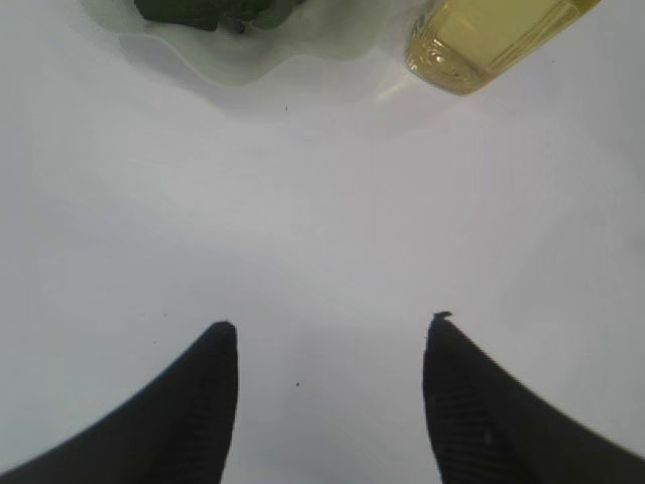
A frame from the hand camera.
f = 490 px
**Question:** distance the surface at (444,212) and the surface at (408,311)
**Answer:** About 7.0 centimeters

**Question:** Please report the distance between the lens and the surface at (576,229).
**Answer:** About 34.3 centimeters

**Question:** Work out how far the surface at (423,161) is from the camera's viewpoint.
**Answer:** About 33.0 centimeters

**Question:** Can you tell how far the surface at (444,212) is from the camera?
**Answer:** About 32.9 centimeters

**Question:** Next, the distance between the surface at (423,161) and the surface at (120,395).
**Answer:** About 23.6 centimeters

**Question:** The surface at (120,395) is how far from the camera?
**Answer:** About 29.2 centimeters

